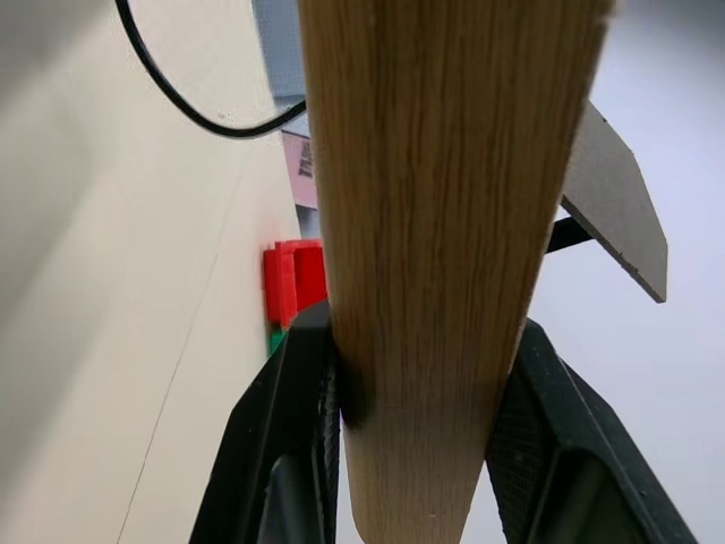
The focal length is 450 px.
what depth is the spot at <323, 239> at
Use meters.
roughly 0.062m
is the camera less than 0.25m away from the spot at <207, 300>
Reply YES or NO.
NO
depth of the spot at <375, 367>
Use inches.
roughly 2.7in
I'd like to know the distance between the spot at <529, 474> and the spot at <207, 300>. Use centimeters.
roughly 36.0cm
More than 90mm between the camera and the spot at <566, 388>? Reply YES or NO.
NO
